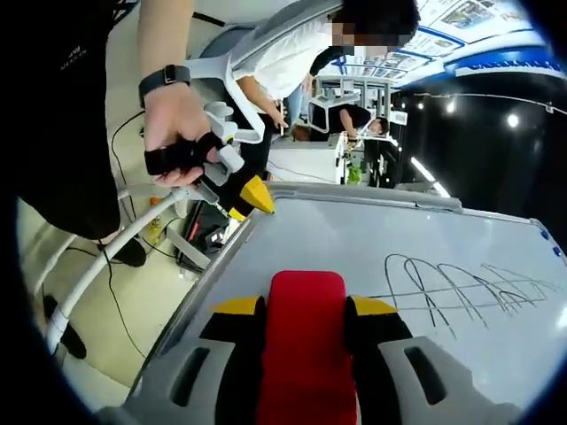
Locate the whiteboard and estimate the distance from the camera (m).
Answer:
(354, 243), 0.181 m

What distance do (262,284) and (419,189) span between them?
5.646 ft

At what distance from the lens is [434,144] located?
9.403ft

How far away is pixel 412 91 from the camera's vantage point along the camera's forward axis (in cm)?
333.2

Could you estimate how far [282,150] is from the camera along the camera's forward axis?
176.9 centimetres

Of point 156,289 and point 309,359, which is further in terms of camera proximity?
point 156,289

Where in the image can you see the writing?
[465,288]

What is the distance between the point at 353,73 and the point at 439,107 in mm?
1863

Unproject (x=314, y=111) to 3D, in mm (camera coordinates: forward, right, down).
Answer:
(1869, 159, -1161)

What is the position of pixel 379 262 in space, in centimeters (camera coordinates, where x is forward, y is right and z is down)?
(15.5, 7.2, 4.3)

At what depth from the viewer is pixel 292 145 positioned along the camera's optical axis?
1.866 m

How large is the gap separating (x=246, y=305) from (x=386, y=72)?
3.834 m

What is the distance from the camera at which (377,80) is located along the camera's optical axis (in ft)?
10.234

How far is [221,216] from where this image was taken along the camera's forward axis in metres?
1.177

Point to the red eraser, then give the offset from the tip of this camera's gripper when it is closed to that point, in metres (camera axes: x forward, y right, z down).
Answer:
[306, 341], offset (-0.045, -0.008, 0.011)

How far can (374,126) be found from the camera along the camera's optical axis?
184.6cm

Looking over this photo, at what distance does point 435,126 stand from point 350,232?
4103 millimetres

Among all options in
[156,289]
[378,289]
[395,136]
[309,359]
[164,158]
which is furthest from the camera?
[395,136]

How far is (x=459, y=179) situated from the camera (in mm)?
2226

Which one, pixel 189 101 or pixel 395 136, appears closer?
pixel 189 101
